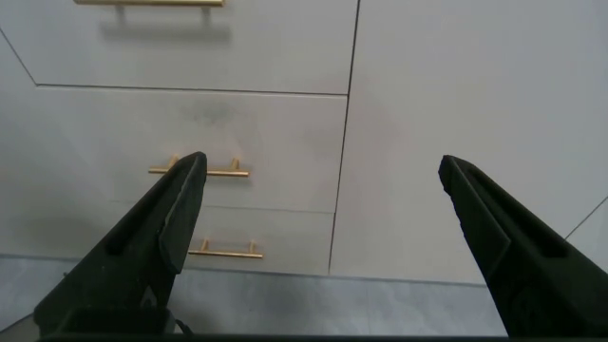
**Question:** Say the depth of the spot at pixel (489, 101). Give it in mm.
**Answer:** About 358 millimetres.

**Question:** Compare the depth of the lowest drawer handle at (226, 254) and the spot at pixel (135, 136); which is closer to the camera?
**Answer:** The spot at pixel (135, 136) is the nearer one.

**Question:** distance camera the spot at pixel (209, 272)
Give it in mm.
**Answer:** Estimated at 806 millimetres.

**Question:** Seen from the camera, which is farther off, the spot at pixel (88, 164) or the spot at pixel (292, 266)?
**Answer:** That would be the spot at pixel (292, 266).

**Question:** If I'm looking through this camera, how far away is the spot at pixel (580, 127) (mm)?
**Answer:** 376 millimetres, roughly.

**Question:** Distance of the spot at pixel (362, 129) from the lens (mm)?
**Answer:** Looks like 400 millimetres.

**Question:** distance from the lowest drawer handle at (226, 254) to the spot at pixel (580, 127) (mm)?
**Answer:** About 584 millimetres.

